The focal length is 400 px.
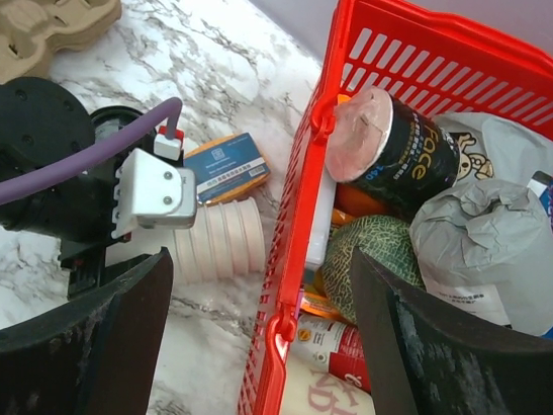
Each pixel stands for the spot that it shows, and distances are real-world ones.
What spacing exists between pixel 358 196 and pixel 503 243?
19.7cm

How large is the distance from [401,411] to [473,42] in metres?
0.384

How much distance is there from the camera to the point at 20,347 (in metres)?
0.064

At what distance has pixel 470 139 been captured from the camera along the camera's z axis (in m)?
0.407

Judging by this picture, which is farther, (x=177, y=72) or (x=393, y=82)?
(x=177, y=72)

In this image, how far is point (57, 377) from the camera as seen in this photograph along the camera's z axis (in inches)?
2.78

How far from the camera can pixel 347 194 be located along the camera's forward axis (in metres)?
0.486

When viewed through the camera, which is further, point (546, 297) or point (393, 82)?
point (393, 82)

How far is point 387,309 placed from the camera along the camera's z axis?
0.325 feet

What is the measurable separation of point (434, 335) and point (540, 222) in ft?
0.951

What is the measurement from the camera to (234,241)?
42.5 centimetres

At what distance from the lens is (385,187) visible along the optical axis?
38.8 cm

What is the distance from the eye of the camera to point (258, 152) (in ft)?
1.687

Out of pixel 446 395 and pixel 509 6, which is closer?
pixel 446 395

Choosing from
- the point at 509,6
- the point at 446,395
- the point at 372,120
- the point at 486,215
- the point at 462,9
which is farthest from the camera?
the point at 462,9

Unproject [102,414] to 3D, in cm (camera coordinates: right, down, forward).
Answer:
(-3.9, 4.7, 8.8)

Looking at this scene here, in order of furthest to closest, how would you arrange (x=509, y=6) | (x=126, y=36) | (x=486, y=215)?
(x=126, y=36)
(x=509, y=6)
(x=486, y=215)

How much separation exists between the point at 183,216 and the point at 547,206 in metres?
0.377

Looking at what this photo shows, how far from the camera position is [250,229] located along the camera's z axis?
1.412ft

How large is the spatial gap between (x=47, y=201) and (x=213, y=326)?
10.42 inches

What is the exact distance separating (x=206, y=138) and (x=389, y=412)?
1.562ft

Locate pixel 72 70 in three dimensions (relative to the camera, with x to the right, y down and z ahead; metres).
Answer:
(-0.266, -0.178, 0.513)

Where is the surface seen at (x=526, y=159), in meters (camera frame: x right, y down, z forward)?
(0.253, -0.049, 0.398)
